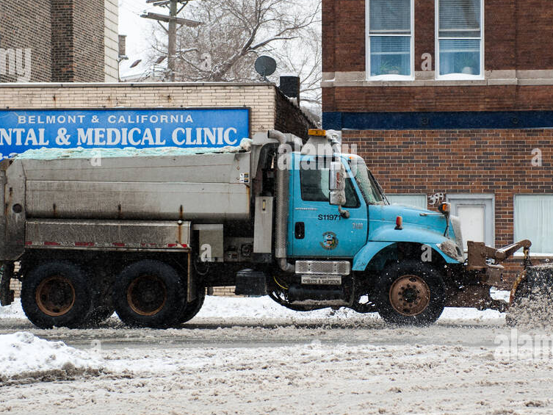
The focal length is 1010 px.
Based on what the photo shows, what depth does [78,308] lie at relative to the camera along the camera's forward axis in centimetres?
1557

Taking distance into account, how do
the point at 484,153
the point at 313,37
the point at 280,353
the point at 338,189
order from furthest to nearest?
the point at 313,37, the point at 484,153, the point at 338,189, the point at 280,353

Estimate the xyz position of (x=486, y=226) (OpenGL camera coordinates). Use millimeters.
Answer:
(4701, -428, -22509)

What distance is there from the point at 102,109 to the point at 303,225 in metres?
8.85

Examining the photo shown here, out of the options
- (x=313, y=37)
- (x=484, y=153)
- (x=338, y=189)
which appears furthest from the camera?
(x=313, y=37)

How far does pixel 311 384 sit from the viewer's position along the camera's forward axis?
9.30m

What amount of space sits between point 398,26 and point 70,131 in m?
7.71

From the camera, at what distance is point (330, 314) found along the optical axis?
17.3 meters

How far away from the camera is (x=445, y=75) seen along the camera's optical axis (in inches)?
891

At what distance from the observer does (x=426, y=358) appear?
36.1 ft

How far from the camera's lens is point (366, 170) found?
15817 mm

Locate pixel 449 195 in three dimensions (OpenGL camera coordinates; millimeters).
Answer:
(3890, 280, -22594)

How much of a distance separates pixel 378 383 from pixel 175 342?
4446mm

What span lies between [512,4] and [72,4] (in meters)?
14.1

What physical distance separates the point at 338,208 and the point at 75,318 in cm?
435

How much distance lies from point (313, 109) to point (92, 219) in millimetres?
37613

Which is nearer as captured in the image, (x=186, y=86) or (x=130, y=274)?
(x=130, y=274)

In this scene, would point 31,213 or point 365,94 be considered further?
point 365,94

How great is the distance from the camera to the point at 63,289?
1582 cm

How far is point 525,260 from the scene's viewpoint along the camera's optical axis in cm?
1572

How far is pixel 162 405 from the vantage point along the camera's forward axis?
8279 millimetres

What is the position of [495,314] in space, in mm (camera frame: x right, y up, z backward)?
(3923, -1910, -18042)

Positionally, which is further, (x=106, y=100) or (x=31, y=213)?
(x=106, y=100)
